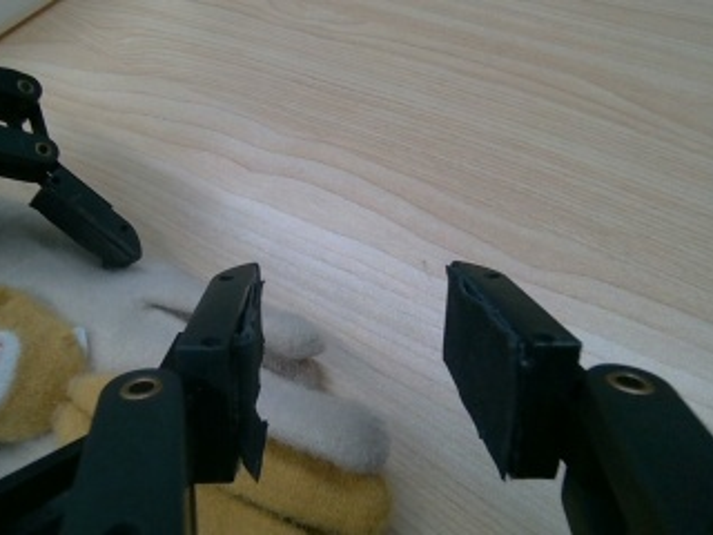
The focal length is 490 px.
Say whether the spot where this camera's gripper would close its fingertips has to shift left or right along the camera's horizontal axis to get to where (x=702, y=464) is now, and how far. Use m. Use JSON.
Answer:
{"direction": "right", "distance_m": 0.039}

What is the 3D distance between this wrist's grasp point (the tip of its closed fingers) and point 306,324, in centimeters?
5.3

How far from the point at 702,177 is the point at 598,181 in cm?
4.1

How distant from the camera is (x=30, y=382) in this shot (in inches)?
4.84

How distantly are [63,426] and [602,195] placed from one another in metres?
0.21

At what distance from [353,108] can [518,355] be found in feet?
0.66

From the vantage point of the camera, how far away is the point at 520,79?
25.3cm

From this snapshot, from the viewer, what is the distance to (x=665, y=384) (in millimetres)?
71

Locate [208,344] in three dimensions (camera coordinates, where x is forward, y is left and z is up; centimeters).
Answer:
(7.2, 2.3, -1.2)

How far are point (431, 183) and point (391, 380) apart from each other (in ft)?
0.30

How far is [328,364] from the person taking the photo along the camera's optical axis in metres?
0.17

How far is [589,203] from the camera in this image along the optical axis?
0.683 ft

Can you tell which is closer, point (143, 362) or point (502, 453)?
point (502, 453)

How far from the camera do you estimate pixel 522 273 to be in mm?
192

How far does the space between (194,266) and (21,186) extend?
0.380 feet

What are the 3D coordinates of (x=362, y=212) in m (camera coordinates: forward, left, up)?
(0.211, -0.002, 0.024)

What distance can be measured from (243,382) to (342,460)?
6.1cm

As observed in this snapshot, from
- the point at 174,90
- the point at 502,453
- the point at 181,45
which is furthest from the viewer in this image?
the point at 181,45

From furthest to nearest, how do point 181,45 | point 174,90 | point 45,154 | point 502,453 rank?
point 181,45 > point 174,90 > point 45,154 > point 502,453

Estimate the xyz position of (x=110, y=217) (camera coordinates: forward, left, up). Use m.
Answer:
(0.164, 0.087, 0.018)

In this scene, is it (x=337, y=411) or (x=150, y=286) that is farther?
(x=150, y=286)

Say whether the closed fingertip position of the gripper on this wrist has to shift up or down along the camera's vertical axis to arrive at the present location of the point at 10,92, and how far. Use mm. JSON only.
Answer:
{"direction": "up", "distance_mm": 66}

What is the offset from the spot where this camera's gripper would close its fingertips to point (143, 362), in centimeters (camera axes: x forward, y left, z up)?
(2.0, 5.9, -1.8)

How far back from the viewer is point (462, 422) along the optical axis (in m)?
0.16

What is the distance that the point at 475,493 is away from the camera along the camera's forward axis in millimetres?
152

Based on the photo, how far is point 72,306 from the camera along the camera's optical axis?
0.15 meters

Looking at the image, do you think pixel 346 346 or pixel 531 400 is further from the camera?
pixel 346 346
